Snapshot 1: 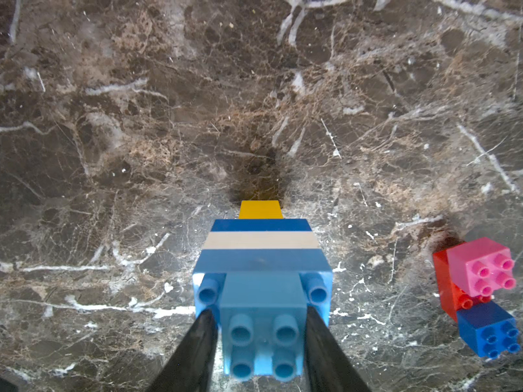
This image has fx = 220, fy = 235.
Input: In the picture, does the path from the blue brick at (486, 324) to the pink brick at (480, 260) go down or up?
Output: up
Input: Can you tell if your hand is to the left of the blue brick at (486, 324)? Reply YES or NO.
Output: YES
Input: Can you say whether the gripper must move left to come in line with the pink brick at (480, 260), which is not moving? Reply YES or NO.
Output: NO
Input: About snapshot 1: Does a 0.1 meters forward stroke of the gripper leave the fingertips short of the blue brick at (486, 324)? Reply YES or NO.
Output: NO
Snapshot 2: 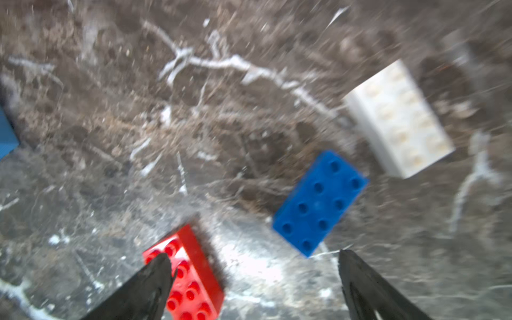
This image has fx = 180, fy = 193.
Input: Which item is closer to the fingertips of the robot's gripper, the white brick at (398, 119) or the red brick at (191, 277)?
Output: red brick
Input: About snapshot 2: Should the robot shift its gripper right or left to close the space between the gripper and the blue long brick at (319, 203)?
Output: right
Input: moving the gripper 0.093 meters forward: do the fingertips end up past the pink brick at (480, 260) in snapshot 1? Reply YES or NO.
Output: YES
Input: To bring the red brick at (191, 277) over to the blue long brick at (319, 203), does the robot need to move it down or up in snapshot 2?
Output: up
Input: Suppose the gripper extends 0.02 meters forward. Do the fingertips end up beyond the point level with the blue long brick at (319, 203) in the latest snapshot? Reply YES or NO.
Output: NO
